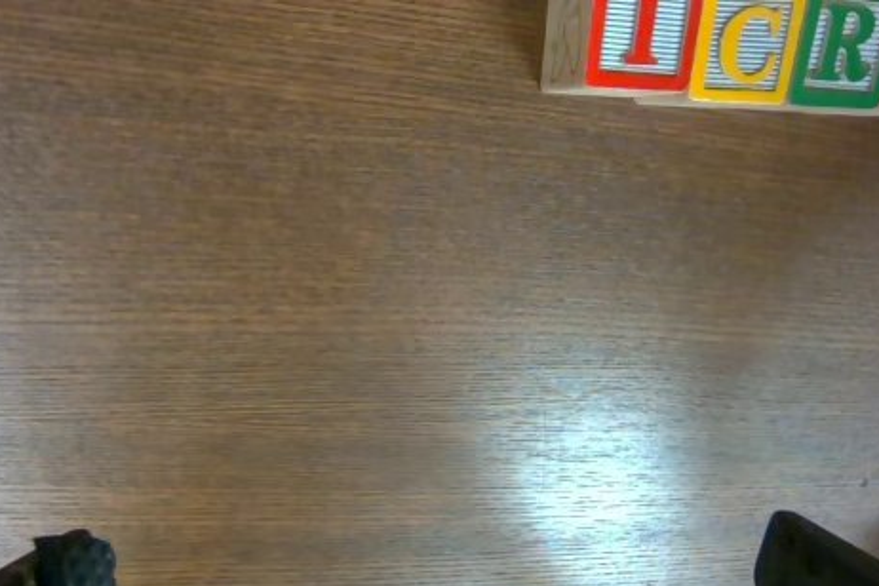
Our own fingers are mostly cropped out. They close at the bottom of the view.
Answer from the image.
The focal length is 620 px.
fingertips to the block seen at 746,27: 16.0 centimetres
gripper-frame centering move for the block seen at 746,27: right 8.7 centimetres; up 7.6 centimetres
